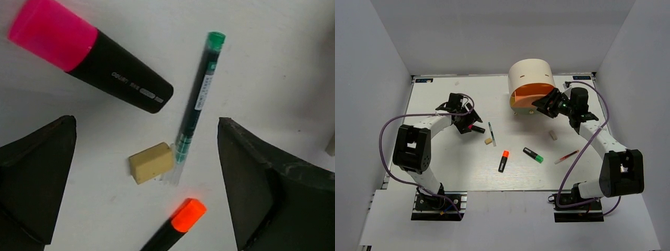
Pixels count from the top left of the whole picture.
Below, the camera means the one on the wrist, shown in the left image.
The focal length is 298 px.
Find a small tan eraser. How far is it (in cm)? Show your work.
Position in the image: (151, 162)
Edge pixels: (130, 172), (173, 153)
Size in the image = sqrt((173 - 130)^2 + (172 - 153)^2) = 47 px
Actual size ≈ 3.6 cm
Depth = focal length * actual size / size in the image = 298 * 3.6 / 47 = 22.8 cm
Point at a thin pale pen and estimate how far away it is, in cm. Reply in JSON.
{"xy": [196, 94], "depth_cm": 22.6}
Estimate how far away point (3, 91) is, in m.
0.151
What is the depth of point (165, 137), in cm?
23.6
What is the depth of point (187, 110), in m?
0.231
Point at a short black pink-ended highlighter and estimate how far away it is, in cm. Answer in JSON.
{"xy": [90, 53], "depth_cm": 14.6}
